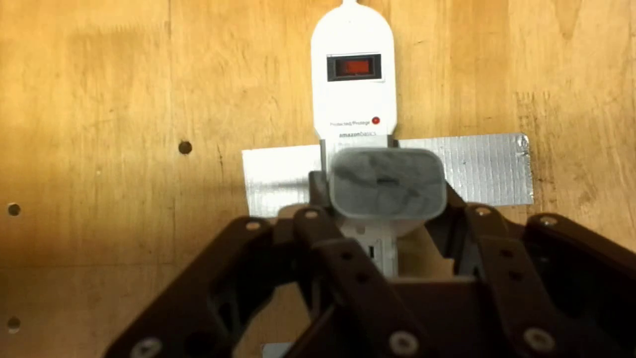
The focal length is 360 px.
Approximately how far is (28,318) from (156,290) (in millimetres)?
96

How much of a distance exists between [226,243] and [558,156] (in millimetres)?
230

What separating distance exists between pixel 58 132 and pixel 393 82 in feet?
0.774

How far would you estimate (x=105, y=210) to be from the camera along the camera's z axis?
258mm

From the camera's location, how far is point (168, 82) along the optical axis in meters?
0.257

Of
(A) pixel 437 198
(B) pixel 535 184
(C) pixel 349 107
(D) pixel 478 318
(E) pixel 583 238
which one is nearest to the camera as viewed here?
(D) pixel 478 318

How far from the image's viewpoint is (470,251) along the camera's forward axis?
0.109 m

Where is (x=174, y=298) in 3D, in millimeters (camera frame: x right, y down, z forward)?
(-33, 27, 84)

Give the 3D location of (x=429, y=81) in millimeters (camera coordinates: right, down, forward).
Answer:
(74, -67, 246)

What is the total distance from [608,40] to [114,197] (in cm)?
35.0

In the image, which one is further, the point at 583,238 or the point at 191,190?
the point at 191,190

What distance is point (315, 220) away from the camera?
0.398 feet

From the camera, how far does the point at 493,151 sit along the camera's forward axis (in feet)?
0.794

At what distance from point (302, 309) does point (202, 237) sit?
84 mm

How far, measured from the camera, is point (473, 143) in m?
0.243

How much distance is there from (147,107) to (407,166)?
0.199 meters

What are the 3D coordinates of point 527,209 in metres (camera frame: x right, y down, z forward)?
(0.137, 0.019, 0.240)

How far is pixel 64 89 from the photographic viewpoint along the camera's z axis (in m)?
0.261

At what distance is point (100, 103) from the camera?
26.0 centimetres

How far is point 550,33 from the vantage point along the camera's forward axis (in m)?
0.242

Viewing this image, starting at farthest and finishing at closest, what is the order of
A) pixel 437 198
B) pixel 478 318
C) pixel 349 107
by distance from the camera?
pixel 349 107 → pixel 437 198 → pixel 478 318

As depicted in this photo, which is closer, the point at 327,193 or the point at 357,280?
the point at 357,280

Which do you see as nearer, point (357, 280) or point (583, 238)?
point (357, 280)
